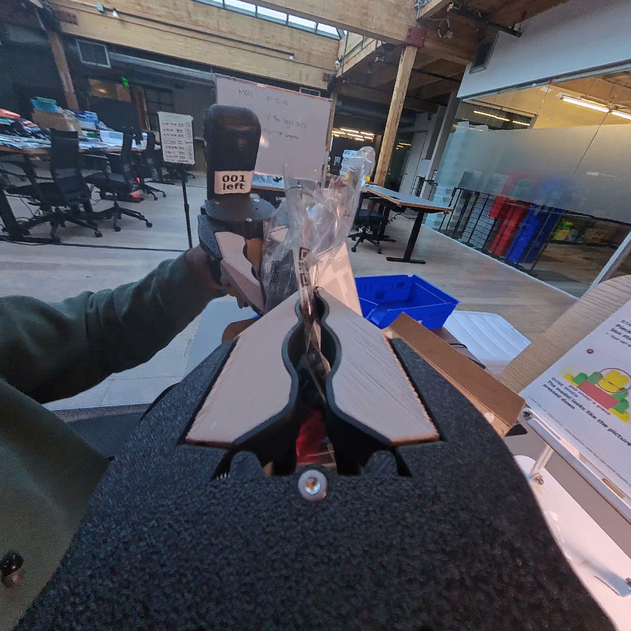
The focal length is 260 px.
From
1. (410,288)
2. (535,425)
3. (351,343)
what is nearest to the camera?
(351,343)

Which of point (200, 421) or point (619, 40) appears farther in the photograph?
point (619, 40)

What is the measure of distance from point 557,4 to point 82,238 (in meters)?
6.67

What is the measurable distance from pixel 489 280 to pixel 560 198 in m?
1.41

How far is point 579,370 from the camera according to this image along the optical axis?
13.56 inches

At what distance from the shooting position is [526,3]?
12.634 ft

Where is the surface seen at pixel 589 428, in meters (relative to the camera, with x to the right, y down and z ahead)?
(0.330, 0.136, 0.319)

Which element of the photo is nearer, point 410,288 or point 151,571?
point 151,571

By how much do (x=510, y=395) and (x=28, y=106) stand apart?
817.4 centimetres

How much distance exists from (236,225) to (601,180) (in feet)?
15.30

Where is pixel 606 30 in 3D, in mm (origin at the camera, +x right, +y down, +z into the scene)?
(3333, -3265, 3035)

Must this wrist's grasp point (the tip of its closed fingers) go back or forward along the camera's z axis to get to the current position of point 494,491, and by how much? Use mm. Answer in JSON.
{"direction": "back", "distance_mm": 98}

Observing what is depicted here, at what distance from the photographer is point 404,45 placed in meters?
4.49

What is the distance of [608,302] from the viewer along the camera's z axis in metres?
0.35

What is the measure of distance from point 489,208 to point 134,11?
751.2cm

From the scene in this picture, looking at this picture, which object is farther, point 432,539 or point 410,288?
point 410,288

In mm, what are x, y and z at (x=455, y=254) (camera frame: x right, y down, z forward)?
(2364, -1034, 4465)

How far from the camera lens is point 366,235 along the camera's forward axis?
13.108 ft

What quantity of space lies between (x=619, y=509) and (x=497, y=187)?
5453 millimetres

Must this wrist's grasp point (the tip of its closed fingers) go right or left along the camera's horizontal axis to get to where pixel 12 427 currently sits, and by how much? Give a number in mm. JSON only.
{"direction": "left", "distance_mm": 318}

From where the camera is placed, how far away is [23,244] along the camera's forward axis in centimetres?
256.8

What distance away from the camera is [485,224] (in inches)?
187.58

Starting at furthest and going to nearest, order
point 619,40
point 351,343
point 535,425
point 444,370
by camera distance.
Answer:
point 619,40, point 535,425, point 444,370, point 351,343

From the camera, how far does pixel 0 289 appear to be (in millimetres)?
1913

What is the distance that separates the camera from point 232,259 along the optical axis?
8.98 inches

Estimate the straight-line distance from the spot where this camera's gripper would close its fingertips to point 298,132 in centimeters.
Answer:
254.1

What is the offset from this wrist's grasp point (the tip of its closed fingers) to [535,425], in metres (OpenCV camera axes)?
(0.290, 0.160, 0.197)
